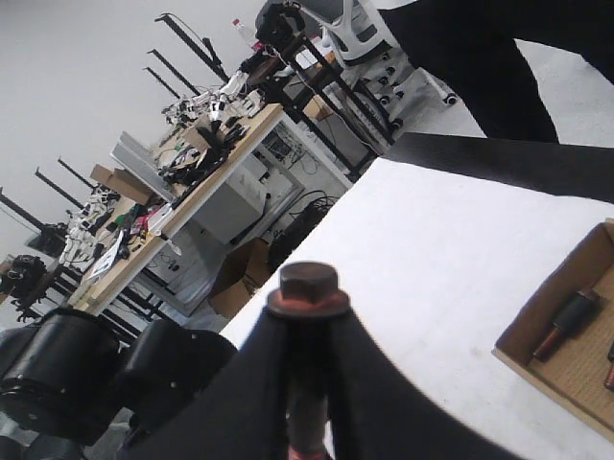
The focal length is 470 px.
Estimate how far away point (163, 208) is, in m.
2.022
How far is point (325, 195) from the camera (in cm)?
290.7
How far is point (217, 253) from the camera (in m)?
3.543
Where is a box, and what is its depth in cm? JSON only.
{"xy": [244, 273], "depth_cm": 245.1}
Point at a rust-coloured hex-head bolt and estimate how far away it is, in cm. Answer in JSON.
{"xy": [308, 292], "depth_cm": 10.4}
